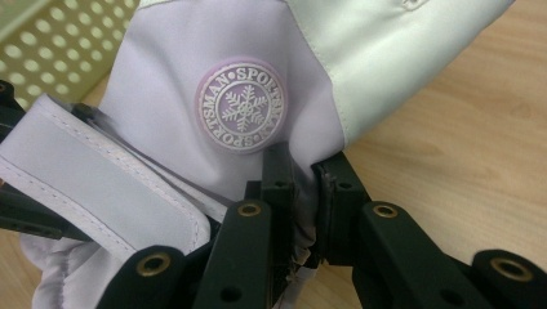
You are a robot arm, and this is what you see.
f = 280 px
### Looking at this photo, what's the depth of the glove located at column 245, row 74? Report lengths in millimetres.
87 mm.

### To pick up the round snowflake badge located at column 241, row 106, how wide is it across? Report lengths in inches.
1.1 in.

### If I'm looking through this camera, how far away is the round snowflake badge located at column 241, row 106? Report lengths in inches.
3.6 in.

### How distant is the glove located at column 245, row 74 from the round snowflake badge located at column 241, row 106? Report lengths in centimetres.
1.0 cm.

